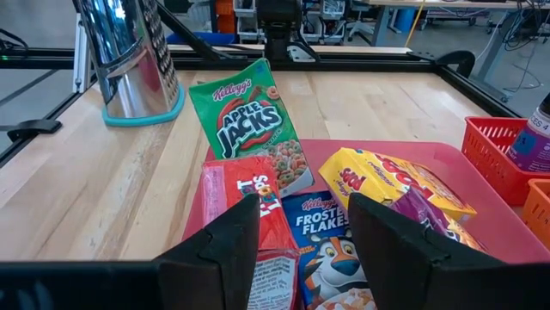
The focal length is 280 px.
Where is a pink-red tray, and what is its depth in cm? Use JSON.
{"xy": [497, 227], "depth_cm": 22.1}
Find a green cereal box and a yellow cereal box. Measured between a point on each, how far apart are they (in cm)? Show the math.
Green cereal box: pixel (237, 102), depth ~ 23.9 cm
Yellow cereal box: pixel (381, 176), depth ~ 22.0 cm
Offset across the image ~ 13.1 cm
Depth offset = 23.9 - 22.0 = 1.9 cm
Straight-line distance = sqrt(offset across the image**2 + depth offset**2) = sqrt(13.1**2 + 1.9**2) = 13.2 cm
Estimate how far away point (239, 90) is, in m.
0.24
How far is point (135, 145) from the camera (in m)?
0.38
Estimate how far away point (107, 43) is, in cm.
36.2
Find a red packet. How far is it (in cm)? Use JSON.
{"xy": [235, 177], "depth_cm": 15.4}
